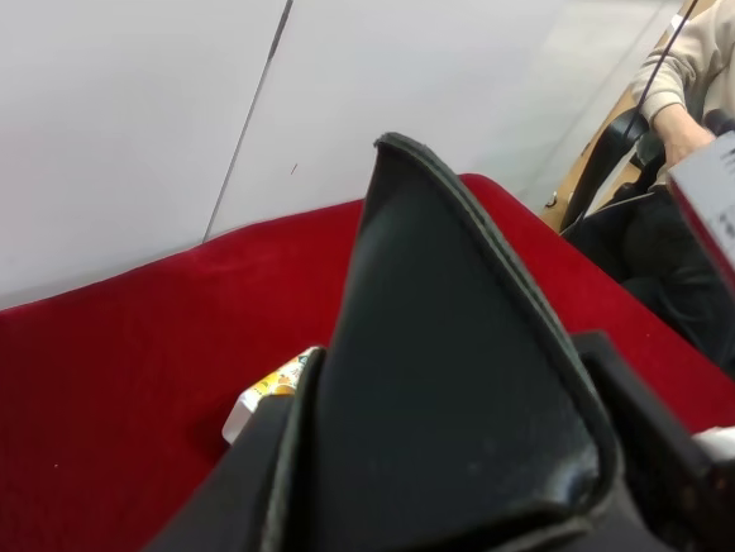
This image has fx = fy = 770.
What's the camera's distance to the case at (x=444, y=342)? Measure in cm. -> 8.8 centimeters
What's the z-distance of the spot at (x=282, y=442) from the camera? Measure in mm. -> 98 millimeters
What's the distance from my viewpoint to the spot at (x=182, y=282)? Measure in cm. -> 57.0 centimeters
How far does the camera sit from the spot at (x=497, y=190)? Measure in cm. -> 81.7 centimeters
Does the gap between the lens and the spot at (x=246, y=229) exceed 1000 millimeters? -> nope
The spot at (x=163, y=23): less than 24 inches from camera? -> yep
